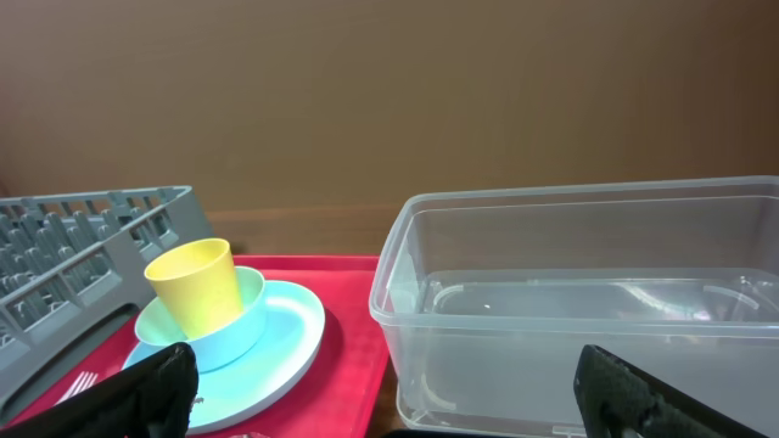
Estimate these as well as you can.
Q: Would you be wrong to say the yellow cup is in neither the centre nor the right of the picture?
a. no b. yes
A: a
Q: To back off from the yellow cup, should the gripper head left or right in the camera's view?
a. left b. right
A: b
